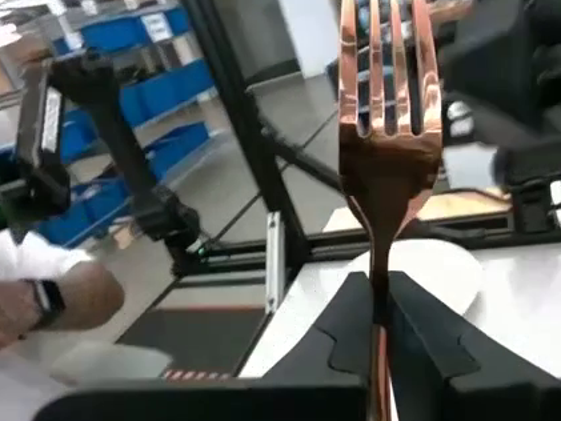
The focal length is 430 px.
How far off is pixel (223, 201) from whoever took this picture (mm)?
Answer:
Pixel (223, 201) lies at roughly 3642 millimeters from the camera.
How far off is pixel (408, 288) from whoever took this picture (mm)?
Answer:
Pixel (408, 288) lies at roughly 90 millimeters from the camera.
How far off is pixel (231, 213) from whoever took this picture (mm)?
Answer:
Pixel (231, 213) lies at roughly 3316 millimeters from the camera.
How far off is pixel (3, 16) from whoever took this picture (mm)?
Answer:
Pixel (3, 16) lies at roughly 3838 millimeters from the camera.
